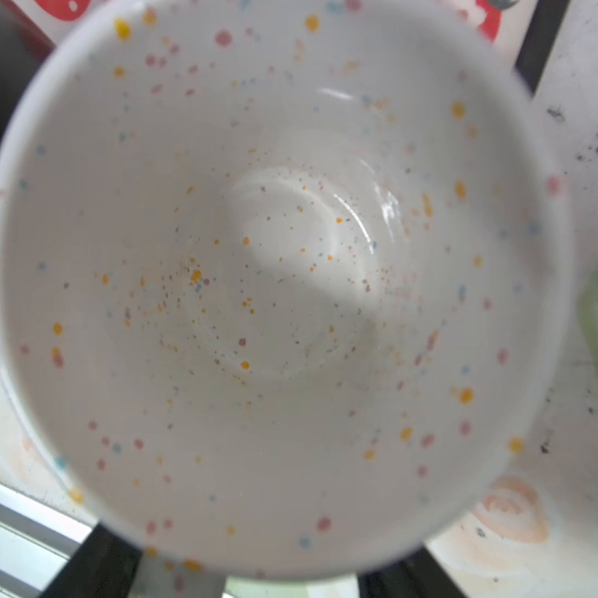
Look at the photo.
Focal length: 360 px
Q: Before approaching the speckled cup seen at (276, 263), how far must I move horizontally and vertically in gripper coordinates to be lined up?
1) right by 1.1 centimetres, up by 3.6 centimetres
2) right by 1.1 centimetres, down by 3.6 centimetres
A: 1
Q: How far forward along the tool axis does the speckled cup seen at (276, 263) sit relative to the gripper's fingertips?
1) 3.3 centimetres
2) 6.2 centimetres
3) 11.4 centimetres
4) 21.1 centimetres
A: 2
